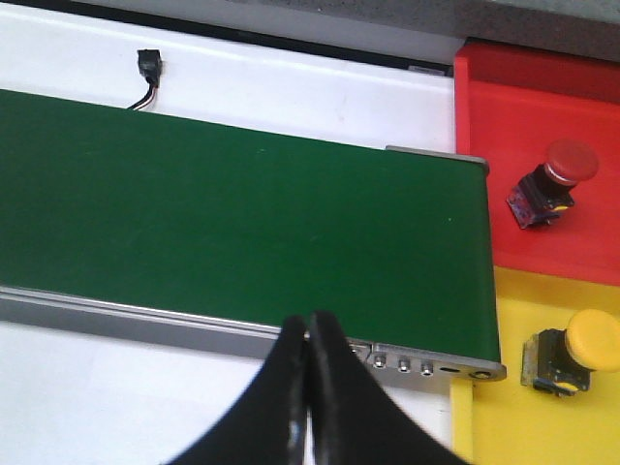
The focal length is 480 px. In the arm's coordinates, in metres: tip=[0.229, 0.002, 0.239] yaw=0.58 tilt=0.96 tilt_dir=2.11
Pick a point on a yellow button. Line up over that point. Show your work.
Yellow button: pixel (593, 331)
Spot straight below the gripper: (302, 457)
Error right in the picture ≈ 0.173 m
Error up in the picture ≈ 0.067 m
Picture right, in the arm's axes = (cos(yaw), sin(yaw)) = (cos(0.58), sin(0.58)) = (0.836, 0.548)
Picture up, in the arm's axes = (-sin(yaw), cos(yaw)) = (-0.548, 0.836)
Move = error right · picture right + error up · picture up = 0.173 · (0.836, 0.548) + 0.067 · (-0.548, 0.836) = (0.108, 0.151) m
Target = tip + move = (0.229, 0.002) + (0.108, 0.151) = (0.337, 0.153) m
Distance to move = √(0.108² + 0.151²) = 0.186 m
Lined up before moving (within 0.02 m)? 0.186 ≥ 0.02, so no
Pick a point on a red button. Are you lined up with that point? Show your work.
Red button: pixel (572, 159)
Spot straight below the gripper: (302, 457)
Error right in the picture ≈ 0.199 m
Error up in the picture ≈ 0.198 m
Picture right, in the arm's axes = (cos(yaw), sin(yaw)) = (cos(0.58), sin(0.58)) = (0.836, 0.548)
Picture up, in the arm's axes = (-sin(yaw), cos(yaw)) = (-0.548, 0.836)
Move = error right · picture right + error up · picture up = 0.199 · (0.836, 0.548) + 0.198 · (-0.548, 0.836) = (0.058, 0.275) m
Target = tip + move = (0.229, 0.002) + (0.058, 0.275) = (0.287, 0.277) m
Distance to move = √(0.058² + 0.275²) = 0.281 m
Lined up (within 0.02 m)? 0.281 ≥ 0.02, so no
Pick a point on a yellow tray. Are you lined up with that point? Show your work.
Yellow tray: pixel (507, 423)
Spot straight below the gripper: (302, 457)
Error right in the picture ≈ 0.141 m
Error up in the picture ≈ 0.031 m
Picture right, in the arm's axes = (cos(yaw), sin(yaw)) = (cos(0.58), sin(0.58)) = (0.836, 0.548)
Picture up, in the arm's axes = (-sin(yaw), cos(yaw)) = (-0.548, 0.836)
Move = error right · picture right + error up · picture up = 0.141 · (0.836, 0.548) + 0.031 · (-0.548, 0.836) = (0.101, 0.103) m
Target = tip + move = (0.229, 0.002) + (0.101, 0.103) = (0.330, 0.105) m
Distance to move = √(0.101² + 0.103²) = 0.144 m
Lined up (within 0.02 m)? 0.144 ≥ 0.02, so no
